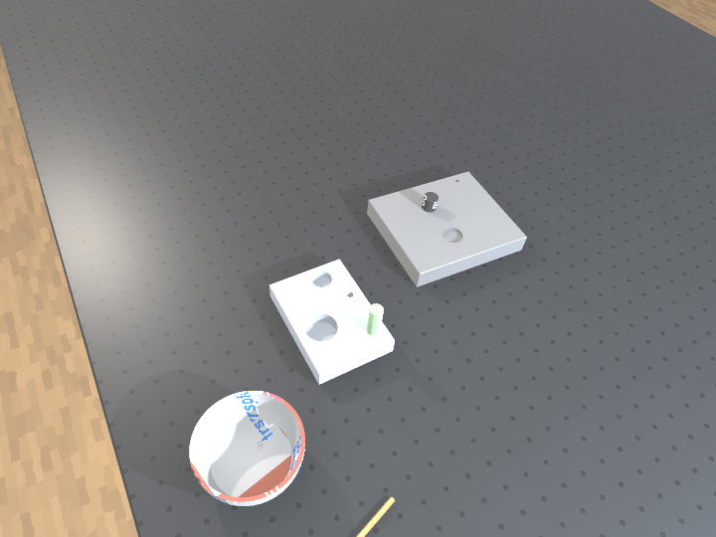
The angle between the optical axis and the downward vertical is 40°.
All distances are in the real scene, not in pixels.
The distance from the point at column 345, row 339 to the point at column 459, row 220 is 17.6 cm.
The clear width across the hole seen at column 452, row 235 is 2.0 cm.
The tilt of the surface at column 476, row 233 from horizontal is 0°.
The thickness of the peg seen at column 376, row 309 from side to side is 1.1 cm.
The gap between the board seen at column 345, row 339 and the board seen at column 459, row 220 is 5.4 cm.
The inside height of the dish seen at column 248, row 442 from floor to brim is 2.7 cm.
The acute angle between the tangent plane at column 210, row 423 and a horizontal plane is 80°.
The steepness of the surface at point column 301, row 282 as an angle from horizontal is 0°.
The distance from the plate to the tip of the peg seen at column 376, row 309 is 2.9 cm.
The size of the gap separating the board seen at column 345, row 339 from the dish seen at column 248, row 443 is 3.9 cm.
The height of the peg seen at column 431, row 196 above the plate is 1.4 cm.
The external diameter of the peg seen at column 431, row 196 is 1.4 cm.
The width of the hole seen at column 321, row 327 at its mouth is 2.7 cm.
